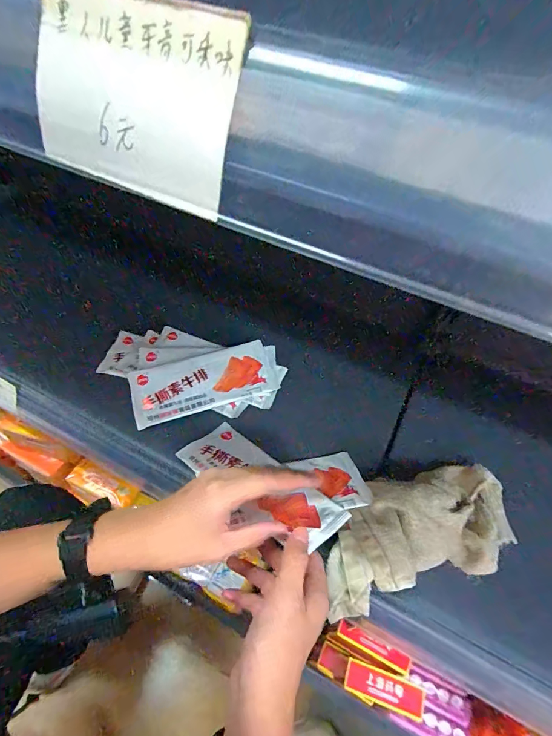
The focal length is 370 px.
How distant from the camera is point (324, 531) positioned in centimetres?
33.5

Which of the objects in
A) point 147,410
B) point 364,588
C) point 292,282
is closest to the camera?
point 364,588

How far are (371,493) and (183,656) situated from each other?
0.583 metres

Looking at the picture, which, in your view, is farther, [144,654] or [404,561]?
[144,654]

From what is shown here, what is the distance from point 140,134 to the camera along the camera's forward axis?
0.400 feet

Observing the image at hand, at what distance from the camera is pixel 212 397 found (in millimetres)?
440

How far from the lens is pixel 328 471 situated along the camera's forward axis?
1.328 feet

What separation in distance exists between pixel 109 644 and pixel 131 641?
0.039m

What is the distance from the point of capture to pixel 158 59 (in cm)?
11.4

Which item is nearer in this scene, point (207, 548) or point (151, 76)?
point (151, 76)

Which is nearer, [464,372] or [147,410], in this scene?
[147,410]

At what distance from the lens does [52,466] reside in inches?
22.60

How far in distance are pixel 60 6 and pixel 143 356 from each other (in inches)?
15.01

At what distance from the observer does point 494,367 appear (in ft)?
1.615

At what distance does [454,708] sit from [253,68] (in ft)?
2.365

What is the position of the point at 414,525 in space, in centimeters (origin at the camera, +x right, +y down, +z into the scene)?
(12.9, 15.1, 34.2)

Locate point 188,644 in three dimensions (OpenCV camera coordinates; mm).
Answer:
(-174, 553, 660)

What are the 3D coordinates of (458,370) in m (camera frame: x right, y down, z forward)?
(0.231, 0.009, 0.499)

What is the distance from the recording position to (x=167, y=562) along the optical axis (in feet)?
0.876

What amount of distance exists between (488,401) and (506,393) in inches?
0.90

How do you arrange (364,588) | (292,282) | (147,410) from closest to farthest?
(364,588), (147,410), (292,282)

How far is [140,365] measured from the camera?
459 mm
